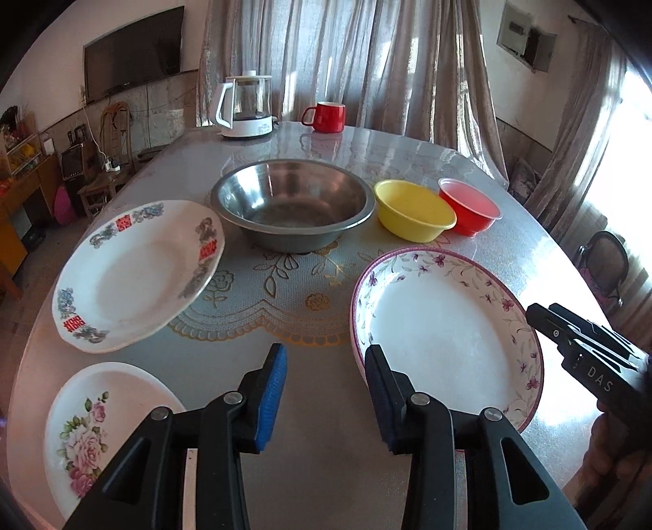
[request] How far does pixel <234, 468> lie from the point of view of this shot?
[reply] Estimated at 0.048 meters.
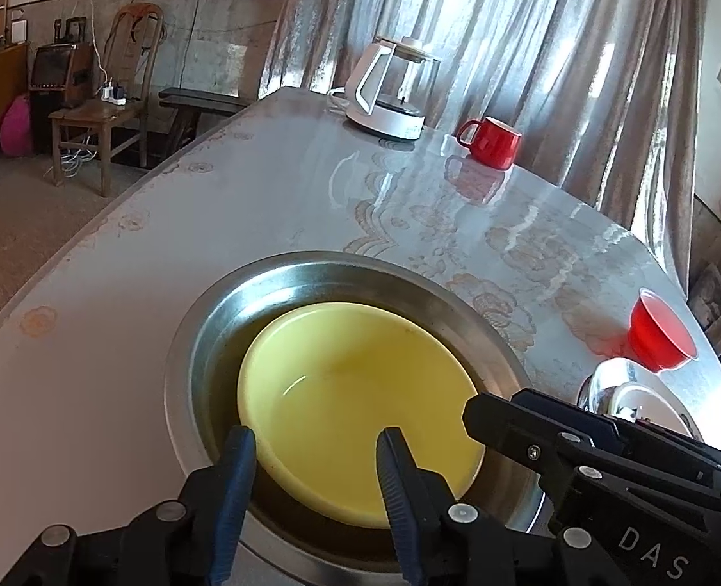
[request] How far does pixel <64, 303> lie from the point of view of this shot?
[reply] Estimated at 0.195 meters.
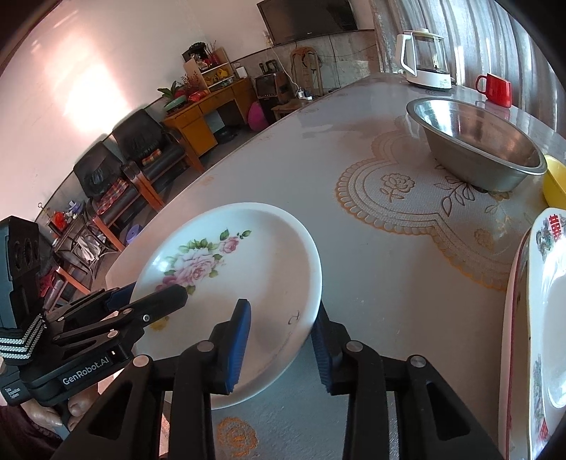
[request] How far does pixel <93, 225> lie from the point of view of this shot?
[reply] Estimated at 1.763 meters.
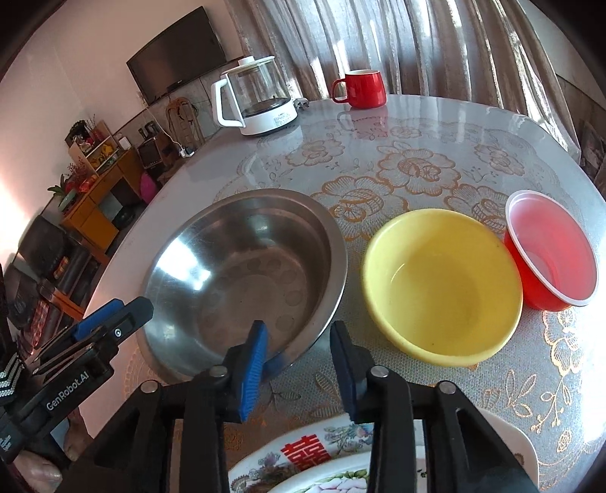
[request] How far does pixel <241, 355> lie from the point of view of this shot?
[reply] Estimated at 0.091 meters.
